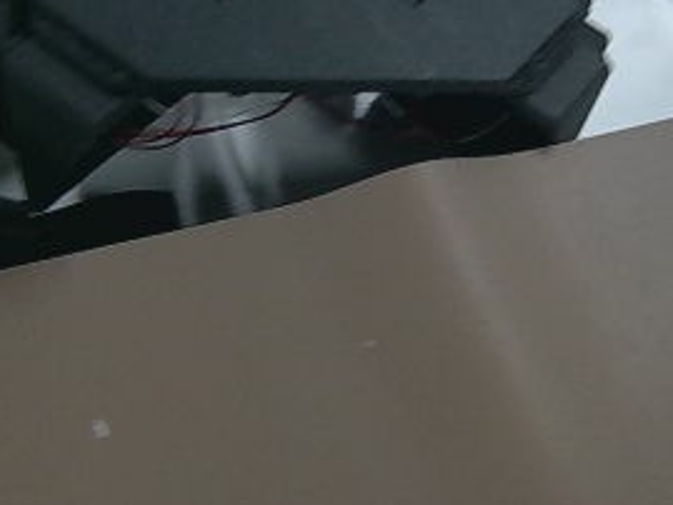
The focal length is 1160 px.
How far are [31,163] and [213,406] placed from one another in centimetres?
14.0

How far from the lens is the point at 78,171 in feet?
1.65

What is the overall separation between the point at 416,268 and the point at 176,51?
133 mm

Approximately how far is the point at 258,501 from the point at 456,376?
9.2cm

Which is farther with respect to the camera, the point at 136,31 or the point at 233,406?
the point at 136,31

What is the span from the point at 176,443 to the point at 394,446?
0.272 ft

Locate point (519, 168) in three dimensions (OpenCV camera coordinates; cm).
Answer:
(8.0, -3.7, 50.7)

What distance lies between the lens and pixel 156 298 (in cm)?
47.0

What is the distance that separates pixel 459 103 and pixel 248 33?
0.315ft

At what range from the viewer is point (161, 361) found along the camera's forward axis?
0.46 metres

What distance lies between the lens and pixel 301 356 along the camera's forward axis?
0.46m

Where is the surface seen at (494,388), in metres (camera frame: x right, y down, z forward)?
(0.063, 0.055, 0.464)

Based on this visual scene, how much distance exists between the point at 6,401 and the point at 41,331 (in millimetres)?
30

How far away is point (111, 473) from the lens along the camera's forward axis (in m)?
0.44

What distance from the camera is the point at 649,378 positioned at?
1.546 feet

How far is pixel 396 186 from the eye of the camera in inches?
19.48

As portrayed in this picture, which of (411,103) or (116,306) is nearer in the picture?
(116,306)

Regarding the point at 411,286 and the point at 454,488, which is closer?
the point at 454,488

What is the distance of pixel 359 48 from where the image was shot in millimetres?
494

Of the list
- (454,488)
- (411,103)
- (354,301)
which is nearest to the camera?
(454,488)

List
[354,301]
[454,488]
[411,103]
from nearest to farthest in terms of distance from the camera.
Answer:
[454,488]
[354,301]
[411,103]

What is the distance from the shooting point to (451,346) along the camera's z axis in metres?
0.47

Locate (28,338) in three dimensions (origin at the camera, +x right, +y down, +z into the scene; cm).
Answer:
(-11.9, 3.3, 45.9)
